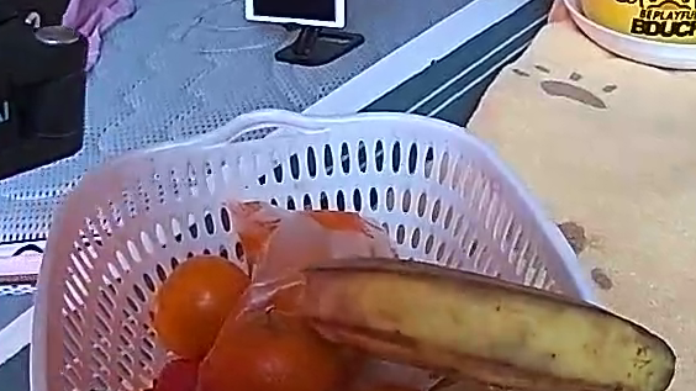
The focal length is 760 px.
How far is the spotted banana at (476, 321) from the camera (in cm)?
18.3
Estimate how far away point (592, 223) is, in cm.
35.9
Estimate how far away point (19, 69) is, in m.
0.097
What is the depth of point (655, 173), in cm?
38.2
